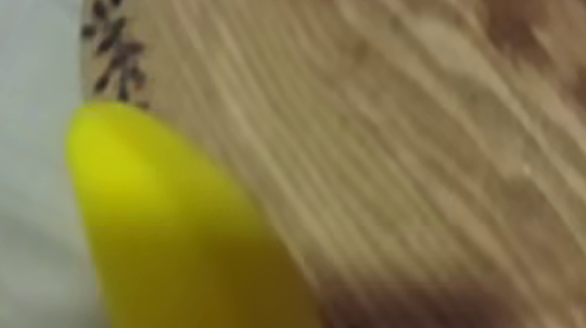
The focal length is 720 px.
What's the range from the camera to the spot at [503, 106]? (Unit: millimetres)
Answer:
around 278 millimetres
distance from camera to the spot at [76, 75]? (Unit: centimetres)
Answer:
around 31.4 centimetres
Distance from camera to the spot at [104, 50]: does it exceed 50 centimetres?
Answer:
no
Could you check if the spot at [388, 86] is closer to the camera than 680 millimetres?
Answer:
yes
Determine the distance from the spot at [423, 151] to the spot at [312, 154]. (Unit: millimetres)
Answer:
around 45 millimetres
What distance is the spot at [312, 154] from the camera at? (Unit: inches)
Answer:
around 11.5 inches
